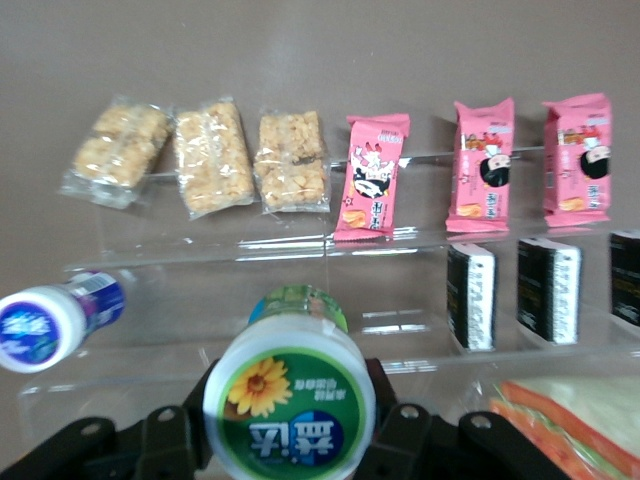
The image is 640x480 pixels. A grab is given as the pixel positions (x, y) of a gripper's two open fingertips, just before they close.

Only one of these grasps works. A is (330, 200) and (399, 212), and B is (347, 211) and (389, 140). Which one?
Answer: A

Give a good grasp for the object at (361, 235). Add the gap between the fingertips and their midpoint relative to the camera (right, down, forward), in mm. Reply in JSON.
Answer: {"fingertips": [[332, 180], [401, 188]], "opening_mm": 69, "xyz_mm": [42, -56, 381]}

